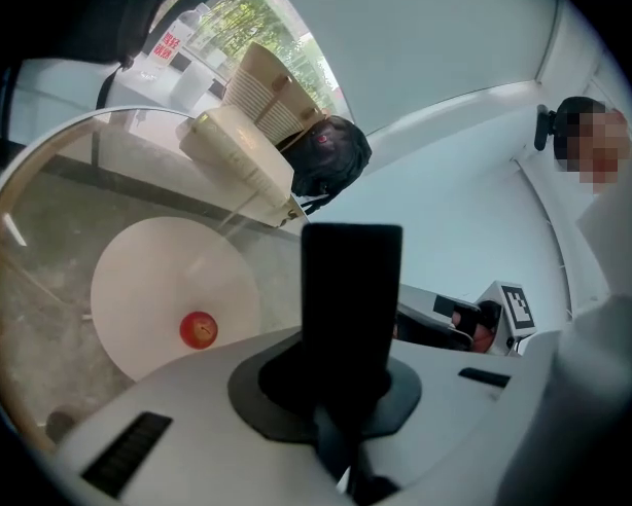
Need to know if the spot at x=295, y=308 is further from the camera than the spot at x=202, y=330. (Y/N)
=> Y
depth check: the small red ball located at x=199, y=329 beyond the spot at x=214, y=306? (Y/N)
=> N
Which of these two is further from the camera: the spot at x=279, y=163, the spot at x=273, y=298?
=> The spot at x=273, y=298 is the more distant one.
Say whether the spot at x=185, y=302 is located less than 80 cm from the camera that shot this. (Y/N)
=> Y
